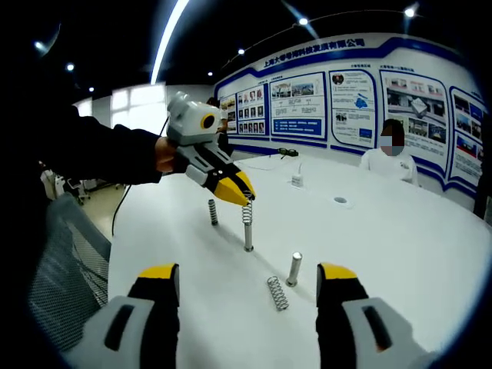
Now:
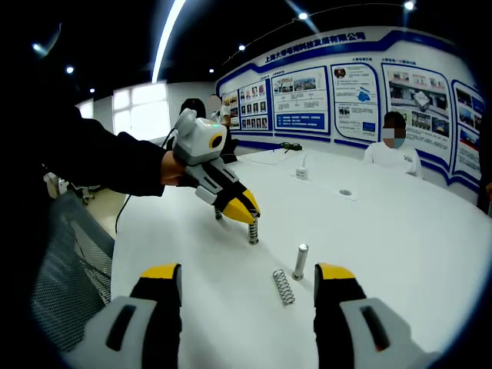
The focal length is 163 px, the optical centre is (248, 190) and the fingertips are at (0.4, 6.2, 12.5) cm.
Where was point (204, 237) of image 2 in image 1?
[200, 241]
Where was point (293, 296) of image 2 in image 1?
[287, 302]
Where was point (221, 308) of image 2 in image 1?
[216, 313]
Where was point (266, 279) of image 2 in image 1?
[260, 286]
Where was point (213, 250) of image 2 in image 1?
[209, 255]
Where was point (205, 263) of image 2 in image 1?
[201, 268]
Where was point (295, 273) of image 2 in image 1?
[289, 280]
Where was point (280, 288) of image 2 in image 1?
[275, 294]
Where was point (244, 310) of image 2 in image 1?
[239, 315]
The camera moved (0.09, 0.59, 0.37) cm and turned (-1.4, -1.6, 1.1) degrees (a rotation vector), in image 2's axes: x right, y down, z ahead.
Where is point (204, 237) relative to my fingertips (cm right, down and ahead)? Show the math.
Same point in image 1: (200, 241)
Lens distortion: small
With the camera's turn undone = (200, 241) rotated by (1.4, 1.6, -1.1) degrees = (206, 237)
Parallax in x = 206 - 204 = 2 px, too small to triangulate
Depth: about 28.6 cm
Right of the camera: about -8.3 cm
Down from the camera: about 8.9 cm
Offset = (right, down, depth) - fingertips = (-8.3, 8.9, 28.6) - (0.4, 6.2, 12.5) = (-8.7, 2.7, 16.1) cm
Would closing now pinch that exact spot? no
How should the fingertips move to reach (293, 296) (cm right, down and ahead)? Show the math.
Same point in image 1: (287, 302)
Lens distortion: too large to triangulate
Depth: about 16.4 cm
Right of the camera: about 5.5 cm
Down from the camera: about 13.2 cm
Offset = (right, down, depth) - fingertips = (5.5, 13.2, 16.4) - (0.4, 6.2, 12.5) = (5.1, 7.0, 3.9) cm
Would closing now pinch that exact spot? no
